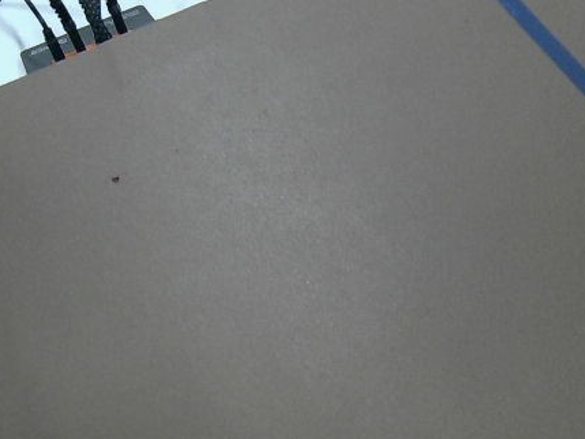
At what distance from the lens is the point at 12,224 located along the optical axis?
0.273 meters

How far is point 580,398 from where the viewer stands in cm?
24.0

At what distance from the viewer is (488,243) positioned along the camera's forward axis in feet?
0.888

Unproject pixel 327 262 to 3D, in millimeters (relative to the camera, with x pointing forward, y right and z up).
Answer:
(265, 15, -18)

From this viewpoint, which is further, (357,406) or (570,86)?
(570,86)

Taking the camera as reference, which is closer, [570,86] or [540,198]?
[540,198]

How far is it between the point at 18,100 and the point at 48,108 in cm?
1.7

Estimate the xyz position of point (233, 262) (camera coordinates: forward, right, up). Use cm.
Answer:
(26.5, -2.5, -1.8)

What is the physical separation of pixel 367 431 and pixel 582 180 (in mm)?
147

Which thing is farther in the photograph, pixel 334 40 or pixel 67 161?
pixel 334 40

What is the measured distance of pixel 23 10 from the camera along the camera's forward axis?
478 millimetres

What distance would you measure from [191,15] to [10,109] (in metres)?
0.104

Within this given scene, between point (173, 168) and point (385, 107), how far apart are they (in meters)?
0.103

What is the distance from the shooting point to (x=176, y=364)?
0.796 ft

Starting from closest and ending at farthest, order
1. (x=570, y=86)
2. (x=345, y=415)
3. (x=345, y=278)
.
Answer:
(x=345, y=415) < (x=345, y=278) < (x=570, y=86)

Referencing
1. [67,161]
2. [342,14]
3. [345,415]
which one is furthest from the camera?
[342,14]

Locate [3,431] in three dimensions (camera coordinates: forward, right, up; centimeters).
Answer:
(22.9, -11.0, -8.1)

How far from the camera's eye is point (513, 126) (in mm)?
300

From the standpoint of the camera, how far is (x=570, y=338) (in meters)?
0.251

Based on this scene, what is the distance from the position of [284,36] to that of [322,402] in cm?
18.6

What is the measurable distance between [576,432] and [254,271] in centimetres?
13.5

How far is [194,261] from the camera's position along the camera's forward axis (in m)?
0.265

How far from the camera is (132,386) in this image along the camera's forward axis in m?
0.238
